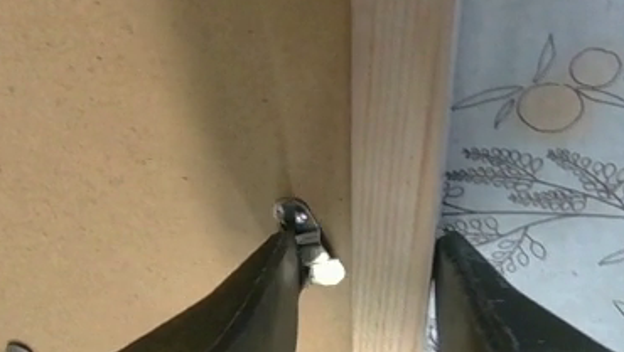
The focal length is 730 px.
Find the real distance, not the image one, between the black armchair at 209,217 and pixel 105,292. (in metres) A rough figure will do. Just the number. no black armchair visible
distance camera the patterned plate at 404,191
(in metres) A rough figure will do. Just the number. no patterned plate in this image
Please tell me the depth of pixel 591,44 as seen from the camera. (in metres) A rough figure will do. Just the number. 0.12
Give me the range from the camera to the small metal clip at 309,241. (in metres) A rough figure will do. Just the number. 0.15
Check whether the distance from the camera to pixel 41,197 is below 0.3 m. yes
